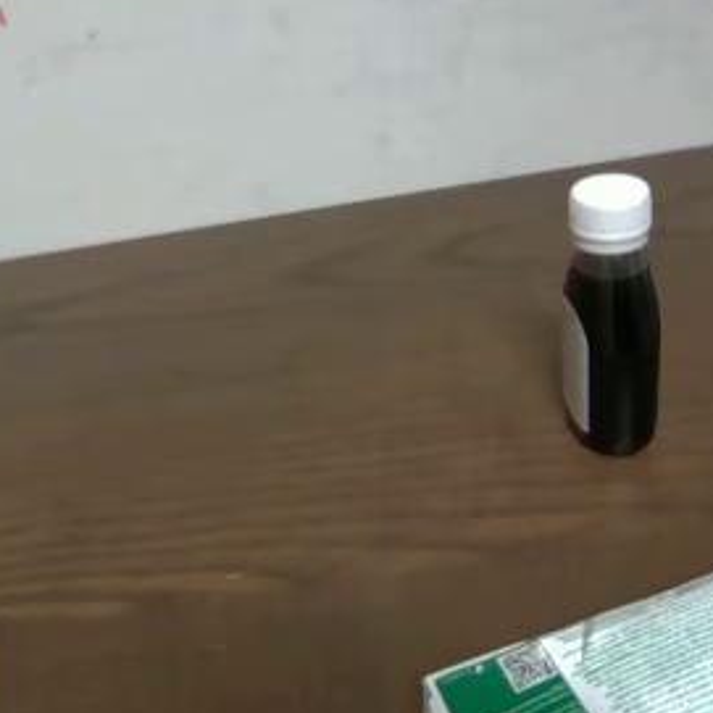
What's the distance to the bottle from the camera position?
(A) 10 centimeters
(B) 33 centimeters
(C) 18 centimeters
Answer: B
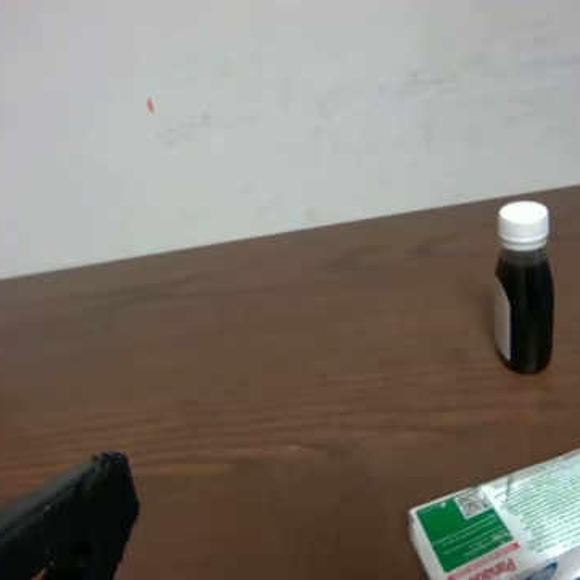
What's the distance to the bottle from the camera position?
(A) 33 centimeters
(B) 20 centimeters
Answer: A
